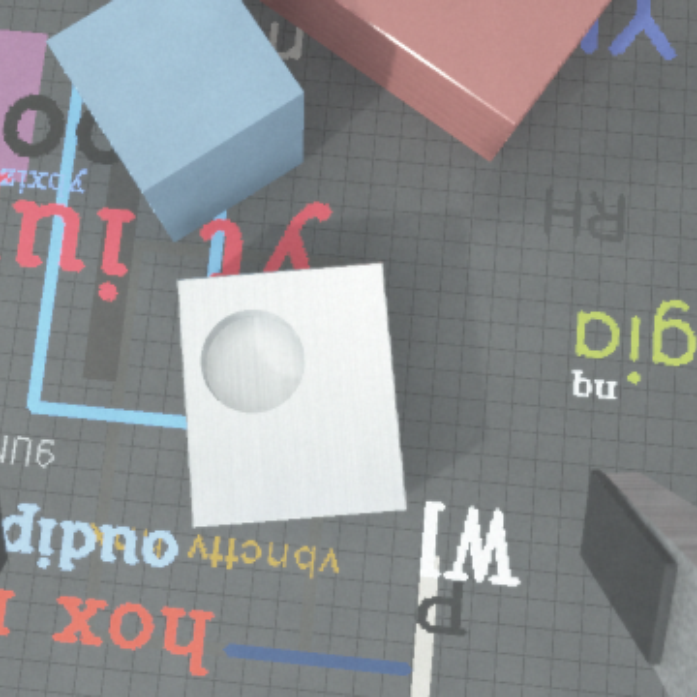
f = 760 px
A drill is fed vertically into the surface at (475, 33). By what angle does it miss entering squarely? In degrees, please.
0°
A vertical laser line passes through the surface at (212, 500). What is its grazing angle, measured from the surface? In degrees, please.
90°
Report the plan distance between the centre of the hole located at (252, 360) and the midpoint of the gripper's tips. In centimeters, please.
4 cm
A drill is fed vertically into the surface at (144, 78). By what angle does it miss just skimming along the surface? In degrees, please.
90°
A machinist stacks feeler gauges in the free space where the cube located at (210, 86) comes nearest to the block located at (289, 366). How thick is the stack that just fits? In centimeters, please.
2 cm
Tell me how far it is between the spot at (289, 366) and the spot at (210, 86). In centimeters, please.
8 cm
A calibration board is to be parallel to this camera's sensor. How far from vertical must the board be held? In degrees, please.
82°
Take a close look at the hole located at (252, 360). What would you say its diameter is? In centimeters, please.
3 cm
